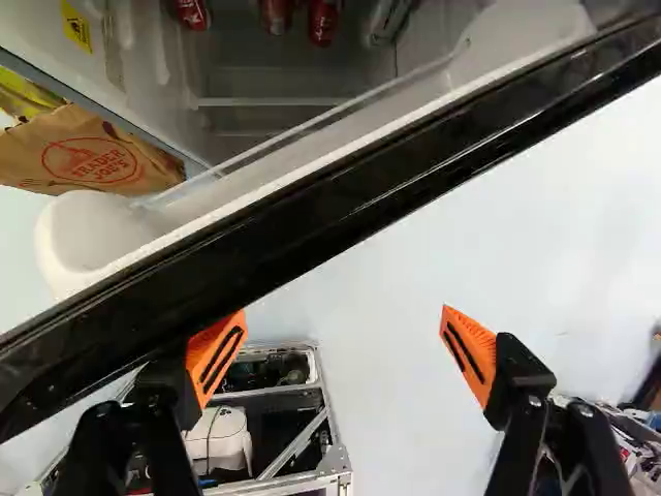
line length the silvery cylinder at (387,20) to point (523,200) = 957 millimetres
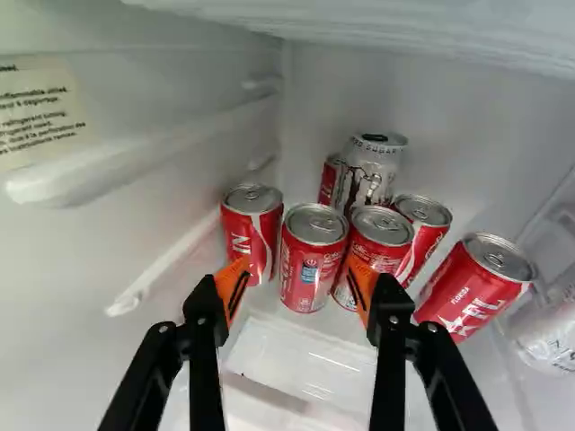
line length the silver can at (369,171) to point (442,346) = 142 millimetres
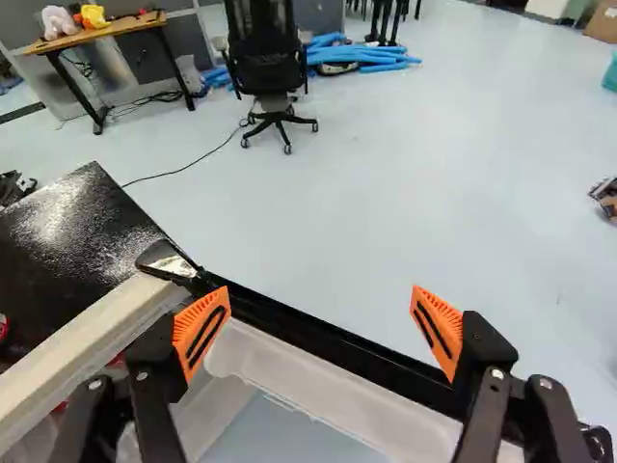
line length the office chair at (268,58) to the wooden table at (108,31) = 1345 millimetres
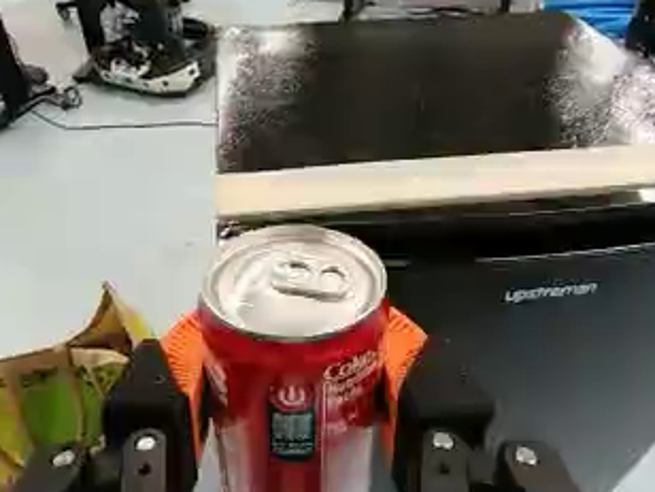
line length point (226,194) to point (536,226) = 222 millimetres
